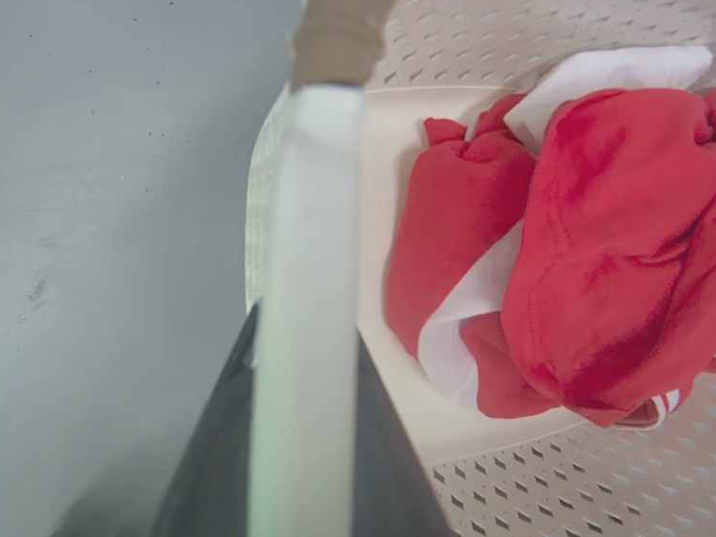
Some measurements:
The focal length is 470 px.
What's the depth of point (173, 400) in this frame? (in inches) Answer: It's roughly 15.8 inches from the lens.
What is the distance between the camera and point (125, 208)? (in inches) Answer: Roughly 15.3 inches from the viewpoint.
Estimate depth: point (67, 337). (in inches) Answer: I'd say 15.2 inches.
Estimate how far from the lens point (68, 154) is. (in inches) Answer: Estimated at 14.6 inches.
How far is point (123, 427) from where the picture was taken? (in inches) Answer: 15.0 inches, roughly.
dist point (67, 337) to point (46, 348)? (in inches) Answer: It's about 0.8 inches.
